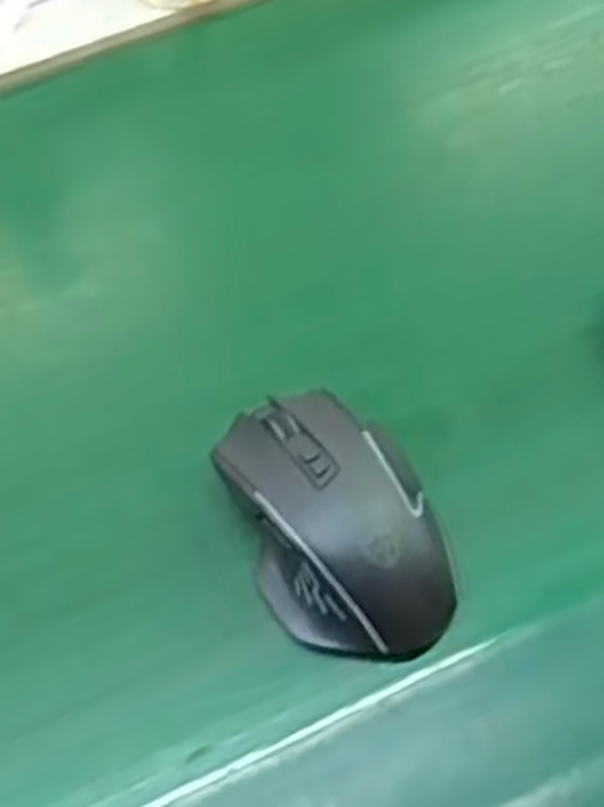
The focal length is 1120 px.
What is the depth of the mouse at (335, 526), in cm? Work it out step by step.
Endpoints: (291, 395), (388, 661)
True size ≈ 11.1 cm
Size in pixels = √((388 - 291)² + (661 - 395)²) = 283 px
Distance from the camera = focal length × true size / size in pixels = 1120 × 11.1 / 283 = 43.9 cm
